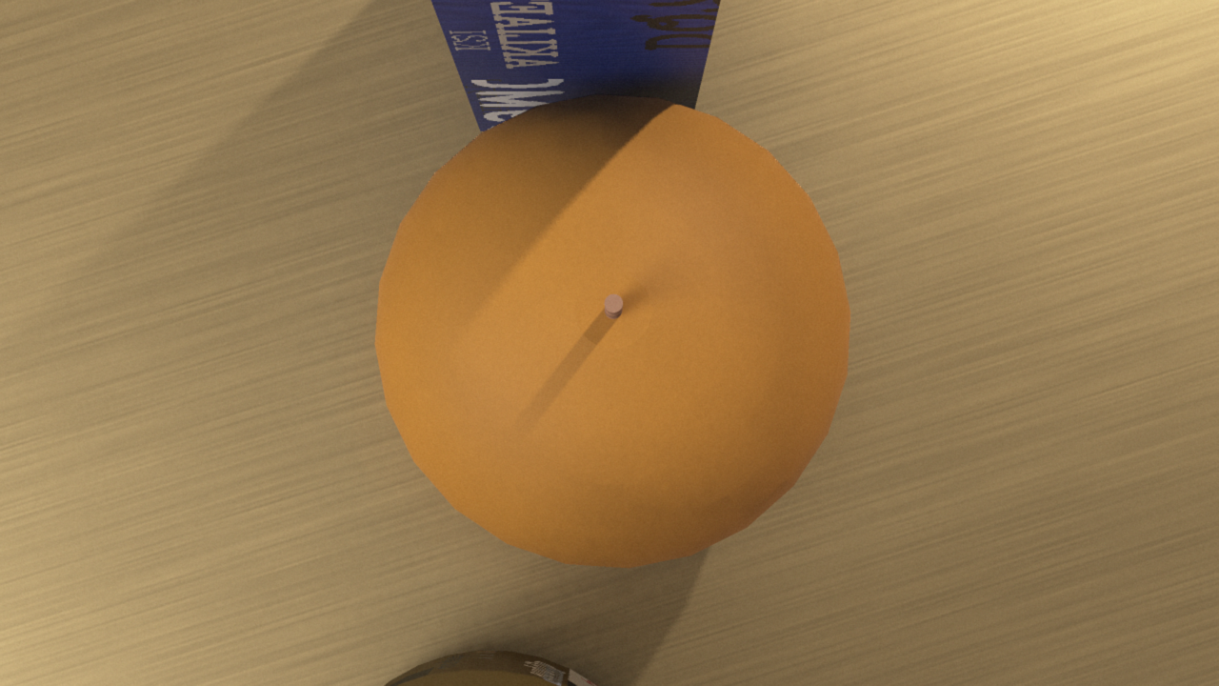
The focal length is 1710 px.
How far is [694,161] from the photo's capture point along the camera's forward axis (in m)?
0.253

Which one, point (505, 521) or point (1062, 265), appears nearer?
point (505, 521)

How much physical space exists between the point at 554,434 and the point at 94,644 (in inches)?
4.47

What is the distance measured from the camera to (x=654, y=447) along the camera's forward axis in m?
0.246

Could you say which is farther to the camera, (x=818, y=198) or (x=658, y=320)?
(x=818, y=198)

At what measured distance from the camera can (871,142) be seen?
316mm

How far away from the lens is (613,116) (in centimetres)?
25.8

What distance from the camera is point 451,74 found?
317 mm

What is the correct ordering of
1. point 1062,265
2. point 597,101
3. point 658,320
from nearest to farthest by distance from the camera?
point 658,320 → point 597,101 → point 1062,265

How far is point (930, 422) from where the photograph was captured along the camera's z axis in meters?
0.312

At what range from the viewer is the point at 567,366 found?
24.3cm

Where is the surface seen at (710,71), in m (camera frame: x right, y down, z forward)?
(0.019, -0.050, 0.317)

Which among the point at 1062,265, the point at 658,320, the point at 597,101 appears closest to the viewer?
the point at 658,320

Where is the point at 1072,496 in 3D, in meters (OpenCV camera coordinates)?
(0.084, 0.028, 0.311)

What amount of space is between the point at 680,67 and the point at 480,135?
0.033 m

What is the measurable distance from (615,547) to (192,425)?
3.72 inches

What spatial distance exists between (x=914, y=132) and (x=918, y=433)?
2.17 inches

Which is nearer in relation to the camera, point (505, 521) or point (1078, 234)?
point (505, 521)

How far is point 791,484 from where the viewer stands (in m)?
0.269

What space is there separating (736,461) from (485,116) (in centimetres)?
8.7

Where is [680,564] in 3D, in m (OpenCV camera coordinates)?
(0.013, 0.040, 0.310)

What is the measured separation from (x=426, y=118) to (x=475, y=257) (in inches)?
2.94

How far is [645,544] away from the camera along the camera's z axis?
0.850 ft
